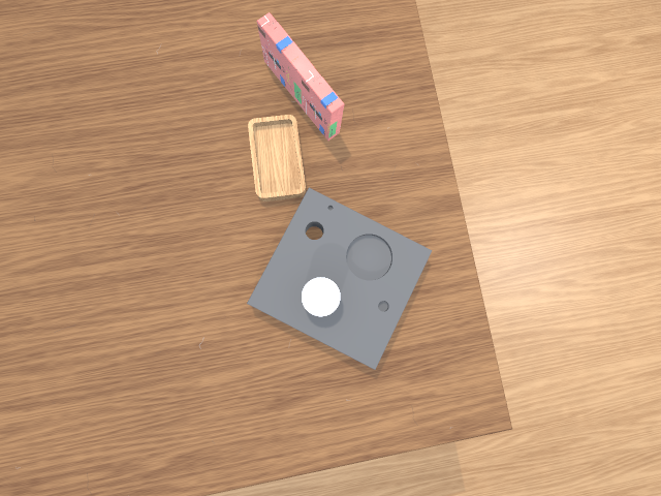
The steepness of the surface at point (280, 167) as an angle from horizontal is 0°.
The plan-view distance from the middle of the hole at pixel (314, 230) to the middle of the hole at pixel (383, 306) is 11.8 centimeters.
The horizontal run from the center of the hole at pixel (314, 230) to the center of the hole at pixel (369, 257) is 7.1 centimeters.
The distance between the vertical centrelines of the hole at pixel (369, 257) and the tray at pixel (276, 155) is 16.8 centimeters.
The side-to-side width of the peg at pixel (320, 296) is 4.2 centimeters.
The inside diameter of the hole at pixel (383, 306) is 1.3 centimeters.
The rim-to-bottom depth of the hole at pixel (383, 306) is 0.7 centimeters.
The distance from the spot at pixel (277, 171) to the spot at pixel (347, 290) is 17.5 centimeters.
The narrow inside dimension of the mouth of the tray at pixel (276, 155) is 4.9 centimeters.
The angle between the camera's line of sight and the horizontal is 82°.
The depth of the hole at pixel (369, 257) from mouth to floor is 0.8 centimeters.
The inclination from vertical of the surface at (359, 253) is 90°.
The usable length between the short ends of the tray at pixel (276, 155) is 9.1 centimeters.
